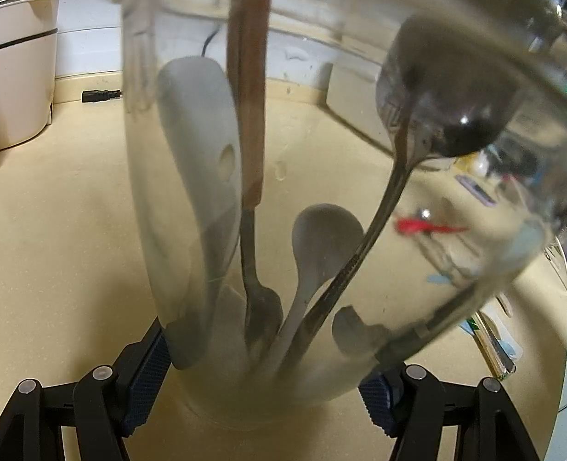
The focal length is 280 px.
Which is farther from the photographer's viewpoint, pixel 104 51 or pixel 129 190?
pixel 104 51

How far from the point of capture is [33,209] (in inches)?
6.44

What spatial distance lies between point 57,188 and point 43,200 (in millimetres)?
19

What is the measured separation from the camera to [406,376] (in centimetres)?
7.3

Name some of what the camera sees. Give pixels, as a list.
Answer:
- metal spoon (445, 114)
- white spoon (325, 238)
- wood-handled utensil (249, 82)
- white spatula (196, 123)
- clear glass jar (311, 187)
- pink electric pot (3, 72)

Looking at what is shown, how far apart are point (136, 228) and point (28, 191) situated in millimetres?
125

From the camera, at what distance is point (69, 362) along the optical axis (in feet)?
0.339

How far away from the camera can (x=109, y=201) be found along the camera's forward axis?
0.652 ft

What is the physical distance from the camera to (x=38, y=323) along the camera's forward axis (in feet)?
0.357

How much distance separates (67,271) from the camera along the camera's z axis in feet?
0.463

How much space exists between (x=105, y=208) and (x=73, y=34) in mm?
343

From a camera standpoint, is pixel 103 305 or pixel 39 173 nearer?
pixel 103 305

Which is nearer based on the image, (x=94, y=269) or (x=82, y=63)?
(x=94, y=269)

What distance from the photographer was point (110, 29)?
0.295 meters

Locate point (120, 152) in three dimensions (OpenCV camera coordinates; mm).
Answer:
(-170, -85, 255)

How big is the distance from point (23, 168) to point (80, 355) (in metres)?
0.222

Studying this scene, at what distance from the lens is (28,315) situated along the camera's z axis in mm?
109

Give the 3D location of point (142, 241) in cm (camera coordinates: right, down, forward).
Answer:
(-9.4, 0.7, 17.2)
